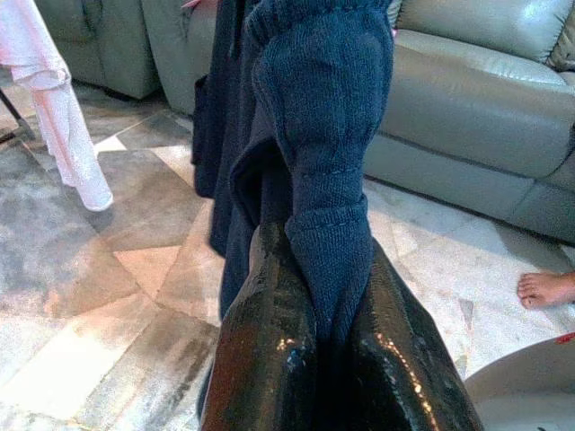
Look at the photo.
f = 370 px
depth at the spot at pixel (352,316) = 6.2 cm.
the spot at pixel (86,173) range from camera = 90.4 cm.
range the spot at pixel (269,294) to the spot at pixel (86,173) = 99.0 cm.
